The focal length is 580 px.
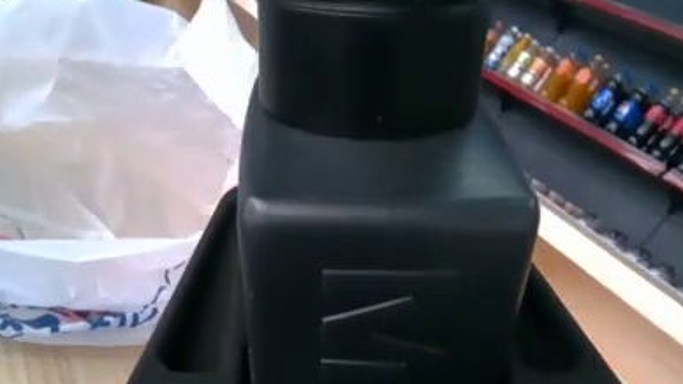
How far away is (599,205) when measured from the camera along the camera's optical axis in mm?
2056

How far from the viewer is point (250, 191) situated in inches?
2.66

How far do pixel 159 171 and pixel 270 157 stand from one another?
0.406 m

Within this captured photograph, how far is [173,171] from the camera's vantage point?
1.474 ft

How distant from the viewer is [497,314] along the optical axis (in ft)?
0.236

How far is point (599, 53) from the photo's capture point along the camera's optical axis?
7.445 ft

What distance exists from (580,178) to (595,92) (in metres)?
0.317

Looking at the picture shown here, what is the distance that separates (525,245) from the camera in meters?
0.068

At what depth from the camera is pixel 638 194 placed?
1.973 m

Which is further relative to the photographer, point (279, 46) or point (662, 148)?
point (662, 148)

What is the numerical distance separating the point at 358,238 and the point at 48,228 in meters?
0.354

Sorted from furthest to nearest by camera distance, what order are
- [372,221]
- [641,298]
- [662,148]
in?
[662,148], [641,298], [372,221]

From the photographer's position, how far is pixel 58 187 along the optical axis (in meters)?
0.407

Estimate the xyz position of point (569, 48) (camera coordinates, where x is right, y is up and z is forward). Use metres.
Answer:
(0.905, 0.570, 2.376)

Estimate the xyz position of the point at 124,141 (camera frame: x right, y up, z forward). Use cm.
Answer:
(-17.8, 4.1, 46.4)

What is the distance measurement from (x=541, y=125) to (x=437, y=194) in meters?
2.351

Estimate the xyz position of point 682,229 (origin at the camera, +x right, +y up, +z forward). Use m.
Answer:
(1.062, -0.121, 1.848)

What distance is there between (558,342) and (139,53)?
42.5cm

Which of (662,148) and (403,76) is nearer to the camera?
(403,76)

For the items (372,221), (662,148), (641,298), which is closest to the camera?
(372,221)

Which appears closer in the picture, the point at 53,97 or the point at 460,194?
the point at 460,194

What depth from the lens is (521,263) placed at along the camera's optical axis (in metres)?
0.069

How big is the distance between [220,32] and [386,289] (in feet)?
0.922
